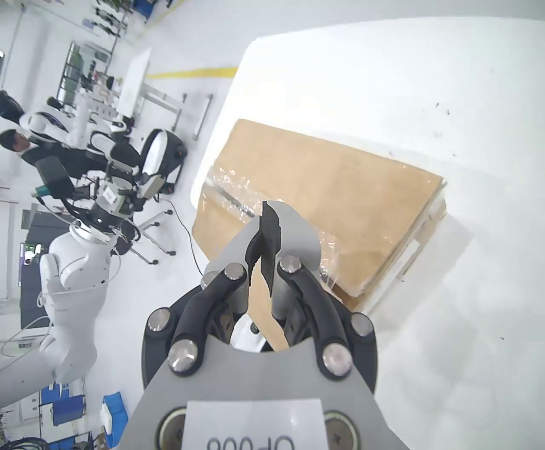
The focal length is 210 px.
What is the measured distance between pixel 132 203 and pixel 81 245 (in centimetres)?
12.0

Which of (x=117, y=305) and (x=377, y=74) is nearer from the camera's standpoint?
(x=377, y=74)

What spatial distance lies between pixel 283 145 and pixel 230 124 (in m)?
0.46

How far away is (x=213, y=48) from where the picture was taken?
2124mm

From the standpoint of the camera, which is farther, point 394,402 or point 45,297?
point 45,297

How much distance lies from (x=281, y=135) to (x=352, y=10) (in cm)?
144.8

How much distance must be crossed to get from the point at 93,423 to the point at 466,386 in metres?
4.60

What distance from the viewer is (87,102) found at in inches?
63.17

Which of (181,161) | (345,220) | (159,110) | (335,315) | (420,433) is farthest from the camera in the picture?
(159,110)

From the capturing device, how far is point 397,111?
32.1 cm

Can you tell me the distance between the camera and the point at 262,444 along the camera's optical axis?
4.2 centimetres

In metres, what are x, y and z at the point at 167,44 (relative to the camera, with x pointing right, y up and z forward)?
(-1.670, 3.023, 3.312)

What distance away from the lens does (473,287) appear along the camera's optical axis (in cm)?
23.6

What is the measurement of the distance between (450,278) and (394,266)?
0.13 metres

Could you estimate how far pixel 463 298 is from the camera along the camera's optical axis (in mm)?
241

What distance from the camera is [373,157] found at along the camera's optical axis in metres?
0.19

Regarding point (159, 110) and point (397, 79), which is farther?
point (159, 110)

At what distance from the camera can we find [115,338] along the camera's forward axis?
272.8cm

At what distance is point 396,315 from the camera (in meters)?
0.29

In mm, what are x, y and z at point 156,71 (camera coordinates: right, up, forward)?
(-1882, 2590, 3409)

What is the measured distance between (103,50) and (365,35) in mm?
6714

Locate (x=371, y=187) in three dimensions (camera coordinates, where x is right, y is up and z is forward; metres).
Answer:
(0.098, 0.030, 0.184)

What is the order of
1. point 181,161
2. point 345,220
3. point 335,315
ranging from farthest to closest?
point 181,161 > point 345,220 > point 335,315
